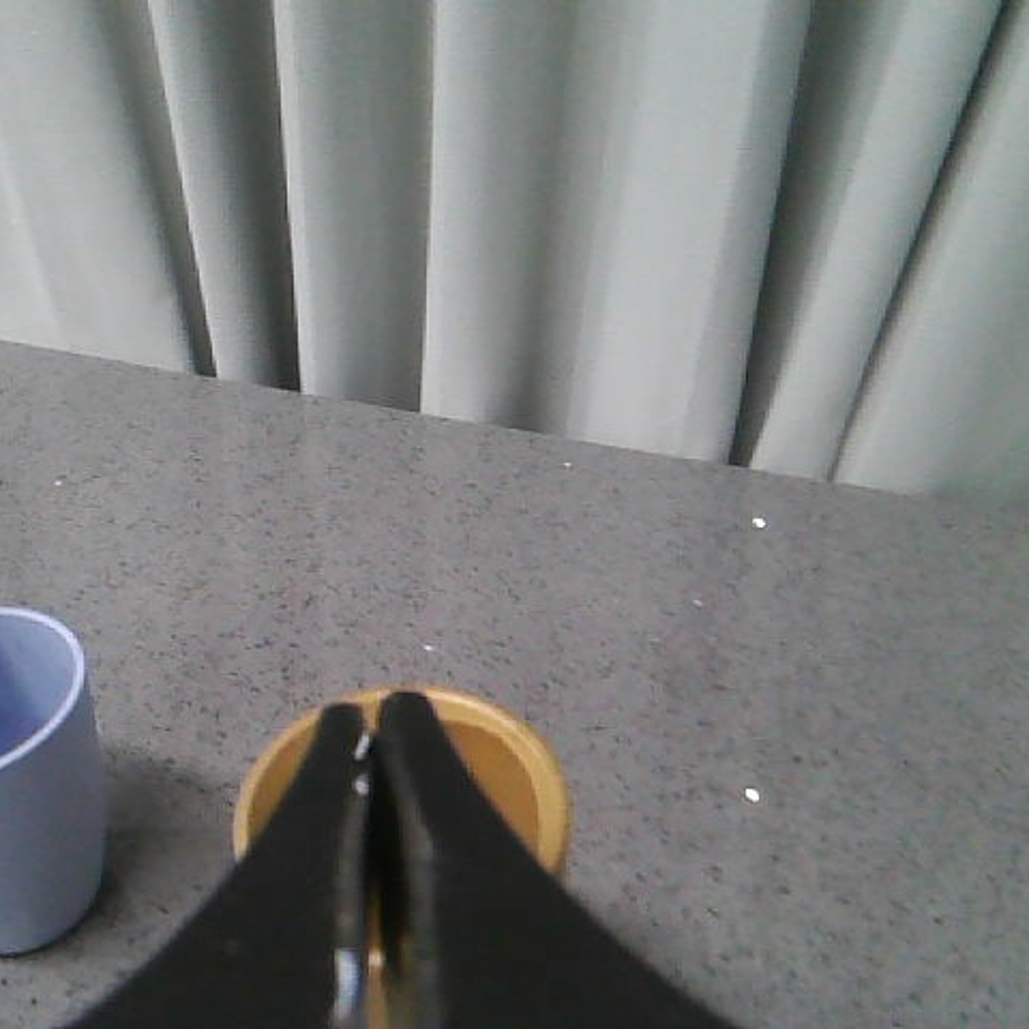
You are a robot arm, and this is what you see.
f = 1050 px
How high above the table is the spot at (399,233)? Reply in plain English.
The spot at (399,233) is 10.0 cm above the table.
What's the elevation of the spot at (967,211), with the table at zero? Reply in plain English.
Relative to the table, the height of the spot at (967,211) is 15.6 cm.
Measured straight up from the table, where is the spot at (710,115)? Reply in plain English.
Measured up from the table, the spot at (710,115) is at 19.0 cm.
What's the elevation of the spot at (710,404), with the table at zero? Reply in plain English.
Relative to the table, the height of the spot at (710,404) is 3.6 cm.
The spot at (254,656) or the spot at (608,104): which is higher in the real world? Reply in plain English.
Of the spot at (254,656) and the spot at (608,104), the spot at (608,104) is higher.
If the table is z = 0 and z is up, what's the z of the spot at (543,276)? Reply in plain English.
The spot at (543,276) is 8.6 cm above the table.
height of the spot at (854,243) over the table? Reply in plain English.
Measured up from the table, the spot at (854,243) is at 13.6 cm.
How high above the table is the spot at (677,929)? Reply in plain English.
The spot at (677,929) is 0.0 cm above the table.
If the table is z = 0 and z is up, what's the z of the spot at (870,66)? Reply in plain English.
The spot at (870,66) is 21.2 cm above the table.
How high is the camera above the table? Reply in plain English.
The lens's height over the table is 33.7 cm.
